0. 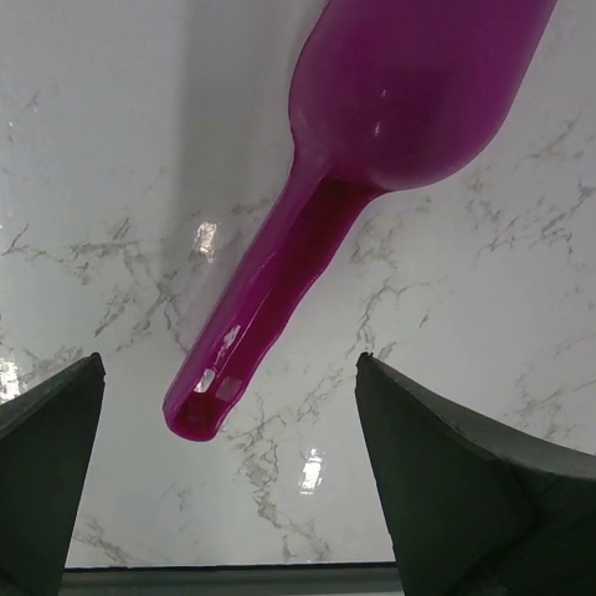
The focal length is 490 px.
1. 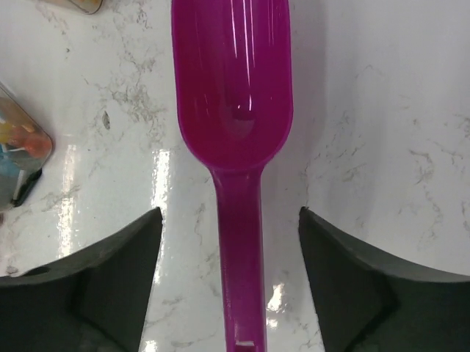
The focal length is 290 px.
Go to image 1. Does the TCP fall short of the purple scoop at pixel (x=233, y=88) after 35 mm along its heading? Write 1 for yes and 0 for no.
1
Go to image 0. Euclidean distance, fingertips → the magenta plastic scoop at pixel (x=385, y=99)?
86 mm.
